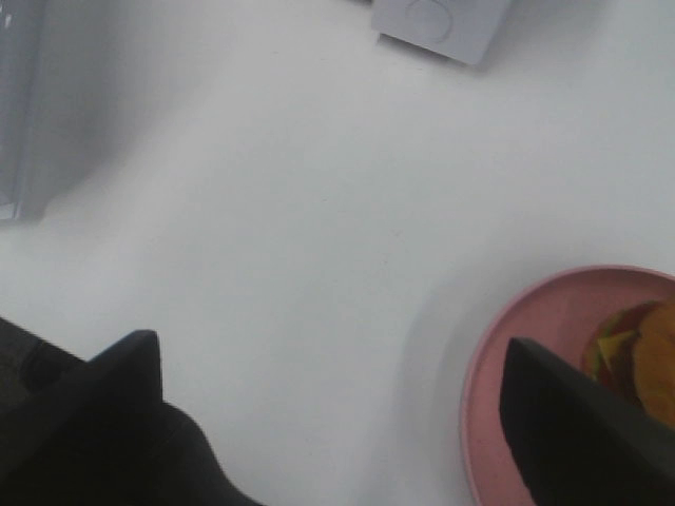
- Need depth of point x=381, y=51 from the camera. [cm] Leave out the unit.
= 42
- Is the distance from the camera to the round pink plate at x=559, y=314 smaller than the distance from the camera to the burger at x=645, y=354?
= no
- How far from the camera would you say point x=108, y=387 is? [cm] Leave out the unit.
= 9
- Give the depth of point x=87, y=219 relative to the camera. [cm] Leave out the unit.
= 37
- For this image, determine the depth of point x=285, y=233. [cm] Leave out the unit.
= 36
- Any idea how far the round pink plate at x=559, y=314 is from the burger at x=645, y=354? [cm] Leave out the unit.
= 7
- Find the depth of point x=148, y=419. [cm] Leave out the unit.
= 9
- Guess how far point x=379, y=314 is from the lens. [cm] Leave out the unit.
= 33
